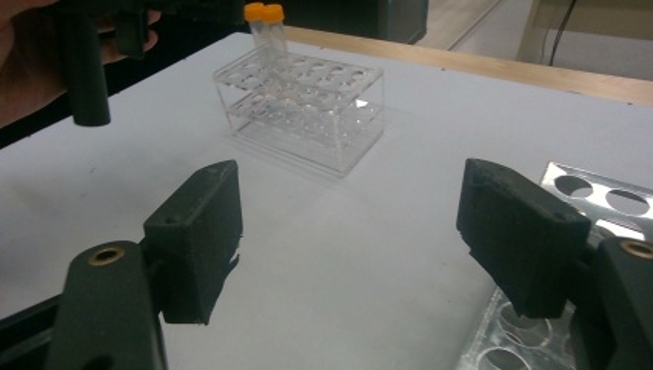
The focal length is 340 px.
Prompt: At what distance from the camera does the spot at pixel column 145, row 39 appear? Use a full sentence.
Response: The distance between the camera and the spot at pixel column 145, row 39 comes out to 22.6 centimetres.

Prompt: At what distance from the camera does the metal rack at column 586, row 188 appear? Use a full sentence.
Response: The distance between the camera and the metal rack at column 586, row 188 comes out to 18.2 centimetres.

Prompt: At what distance from the camera does the spot at pixel column 375, row 142 appear? Use a full sentence.
Response: The distance between the camera and the spot at pixel column 375, row 142 comes out to 34.8 centimetres.

Prompt: At what distance from the camera does the spot at pixel column 379, row 133 appear? Use a full sentence.
Response: The distance between the camera and the spot at pixel column 379, row 133 comes out to 35.1 centimetres.

